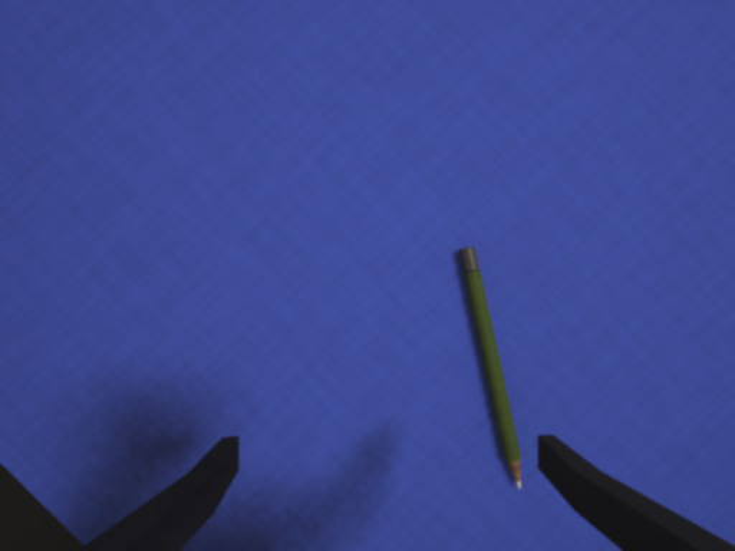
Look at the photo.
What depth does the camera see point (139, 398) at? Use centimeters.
Its depth is about 23.5 cm.
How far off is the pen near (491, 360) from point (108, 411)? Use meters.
Roughly 0.224 m in a straight line.
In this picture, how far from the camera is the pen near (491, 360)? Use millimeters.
The camera is 232 mm from the pen near (491, 360).
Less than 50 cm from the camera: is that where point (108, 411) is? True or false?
true
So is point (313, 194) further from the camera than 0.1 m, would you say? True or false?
true
